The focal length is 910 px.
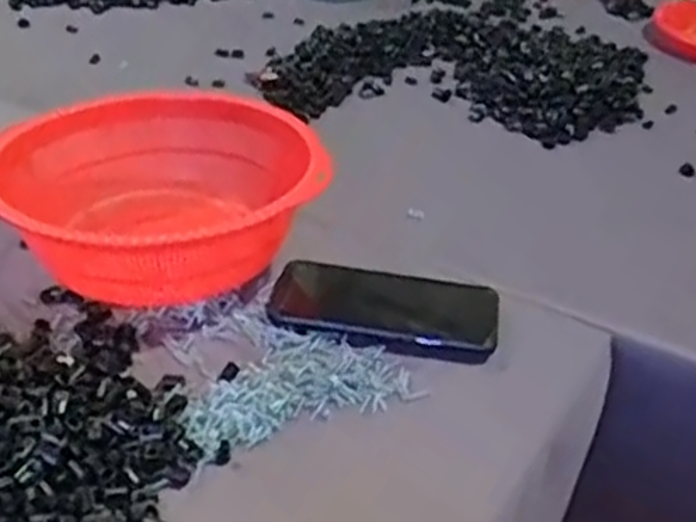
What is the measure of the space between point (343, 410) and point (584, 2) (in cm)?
98.9

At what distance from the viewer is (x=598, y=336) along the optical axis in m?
0.679

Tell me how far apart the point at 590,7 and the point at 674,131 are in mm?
434

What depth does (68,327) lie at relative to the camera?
63.0 centimetres

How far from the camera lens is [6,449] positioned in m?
0.505

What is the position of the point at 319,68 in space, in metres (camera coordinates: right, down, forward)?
(-0.034, -0.225, 1.063)

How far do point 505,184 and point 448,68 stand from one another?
0.233 meters

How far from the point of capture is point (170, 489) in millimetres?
519

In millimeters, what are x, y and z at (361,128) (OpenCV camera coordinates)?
(15, -148, 1014)

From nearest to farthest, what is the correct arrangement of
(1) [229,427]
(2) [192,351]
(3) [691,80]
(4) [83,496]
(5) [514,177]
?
1. (4) [83,496]
2. (1) [229,427]
3. (2) [192,351]
4. (5) [514,177]
5. (3) [691,80]

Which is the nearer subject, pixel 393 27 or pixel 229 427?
pixel 229 427

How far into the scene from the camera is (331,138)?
1.002 meters

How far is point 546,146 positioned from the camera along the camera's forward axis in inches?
37.78

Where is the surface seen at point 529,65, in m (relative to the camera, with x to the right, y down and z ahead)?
(0.217, -0.234, 1.080)

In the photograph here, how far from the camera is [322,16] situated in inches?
48.64

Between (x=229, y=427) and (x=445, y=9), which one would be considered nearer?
(x=229, y=427)

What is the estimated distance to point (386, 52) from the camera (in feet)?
3.754

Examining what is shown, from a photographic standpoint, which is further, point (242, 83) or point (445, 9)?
point (445, 9)

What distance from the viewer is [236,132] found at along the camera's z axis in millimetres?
748

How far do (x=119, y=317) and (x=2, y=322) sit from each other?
0.084 meters

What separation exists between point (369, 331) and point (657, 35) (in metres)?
0.819

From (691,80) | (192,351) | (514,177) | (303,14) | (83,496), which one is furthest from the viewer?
(303,14)

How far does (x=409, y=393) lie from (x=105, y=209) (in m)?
0.306
